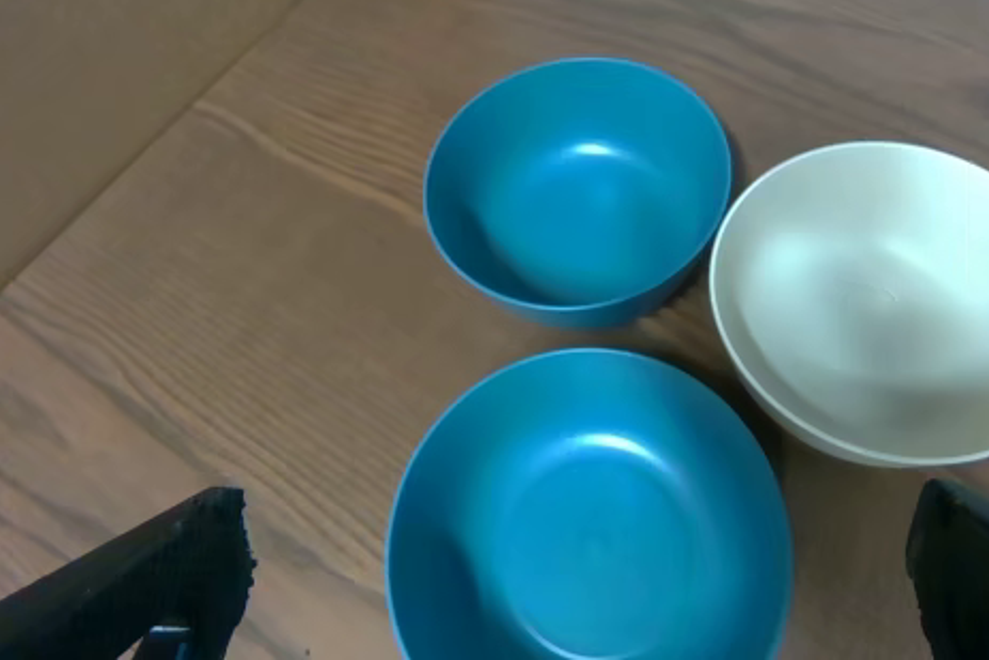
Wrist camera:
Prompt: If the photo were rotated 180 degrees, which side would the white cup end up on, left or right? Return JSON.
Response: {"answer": "left"}

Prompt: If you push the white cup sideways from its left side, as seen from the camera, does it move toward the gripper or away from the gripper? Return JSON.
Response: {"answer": "away from the gripper"}

